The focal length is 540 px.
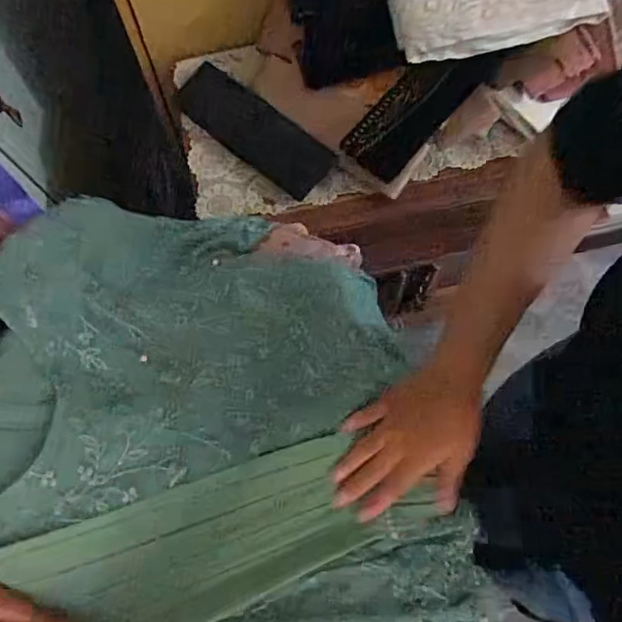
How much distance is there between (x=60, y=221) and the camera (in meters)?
0.474

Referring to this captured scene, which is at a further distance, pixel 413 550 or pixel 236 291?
pixel 236 291

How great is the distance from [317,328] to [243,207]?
0.328 metres

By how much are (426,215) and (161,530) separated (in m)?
0.591

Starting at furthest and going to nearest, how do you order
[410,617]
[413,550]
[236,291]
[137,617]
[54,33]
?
[54,33] > [236,291] > [413,550] > [410,617] > [137,617]

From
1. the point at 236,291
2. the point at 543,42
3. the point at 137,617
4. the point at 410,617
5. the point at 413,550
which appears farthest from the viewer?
the point at 543,42

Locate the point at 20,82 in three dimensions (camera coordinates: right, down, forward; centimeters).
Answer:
(-56.4, -44.3, 103.9)

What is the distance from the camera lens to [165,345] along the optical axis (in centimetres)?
45.9

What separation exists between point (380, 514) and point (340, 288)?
0.229 meters

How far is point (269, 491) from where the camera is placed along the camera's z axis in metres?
0.447

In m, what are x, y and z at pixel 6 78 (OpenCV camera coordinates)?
(-0.582, -0.442, 1.025)

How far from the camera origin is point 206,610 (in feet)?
1.303

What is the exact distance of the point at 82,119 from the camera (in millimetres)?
1139

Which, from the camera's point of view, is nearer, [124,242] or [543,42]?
[124,242]

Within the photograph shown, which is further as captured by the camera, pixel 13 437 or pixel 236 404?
pixel 236 404

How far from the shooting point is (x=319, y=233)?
0.807 m

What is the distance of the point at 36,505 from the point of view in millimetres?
362

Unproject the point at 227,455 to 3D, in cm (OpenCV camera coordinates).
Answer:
(-6.7, 11.6, 42.5)

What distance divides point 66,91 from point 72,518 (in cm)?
98.1

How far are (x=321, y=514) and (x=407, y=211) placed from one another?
0.490 meters

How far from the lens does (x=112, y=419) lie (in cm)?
39.7

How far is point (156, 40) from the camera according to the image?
1.050 m

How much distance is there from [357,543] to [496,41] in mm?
655
